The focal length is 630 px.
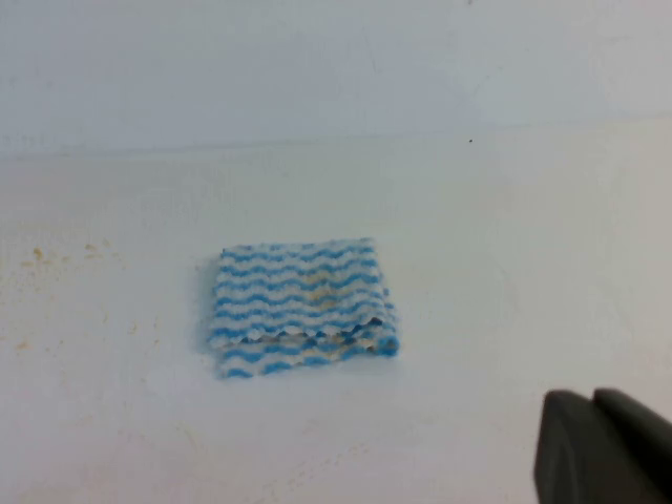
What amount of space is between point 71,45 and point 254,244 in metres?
0.236

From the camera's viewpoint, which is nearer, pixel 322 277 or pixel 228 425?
pixel 228 425

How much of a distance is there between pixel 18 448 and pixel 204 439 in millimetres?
91

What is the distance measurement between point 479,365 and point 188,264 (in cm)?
20.9

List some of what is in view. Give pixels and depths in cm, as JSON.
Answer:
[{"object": "cloth", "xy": [299, 305], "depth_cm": 39.5}]

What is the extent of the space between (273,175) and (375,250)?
0.160 m

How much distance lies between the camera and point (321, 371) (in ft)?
1.200

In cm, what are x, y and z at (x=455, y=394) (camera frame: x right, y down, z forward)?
(7.1, 7.6, 35.6)

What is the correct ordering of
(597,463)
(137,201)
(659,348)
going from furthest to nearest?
1. (137,201)
2. (659,348)
3. (597,463)

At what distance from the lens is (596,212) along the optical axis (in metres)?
0.517

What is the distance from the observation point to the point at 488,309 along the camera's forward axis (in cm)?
41.5

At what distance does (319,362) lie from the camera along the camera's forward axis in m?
0.368

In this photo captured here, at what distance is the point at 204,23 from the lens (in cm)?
53.5

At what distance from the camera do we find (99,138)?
575 mm

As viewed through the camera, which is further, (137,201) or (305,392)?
(137,201)

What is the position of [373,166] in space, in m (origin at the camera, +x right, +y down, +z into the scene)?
(0.041, -0.084, 0.571)

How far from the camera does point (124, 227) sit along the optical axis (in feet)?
1.576

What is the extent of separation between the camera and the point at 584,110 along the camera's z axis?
638mm
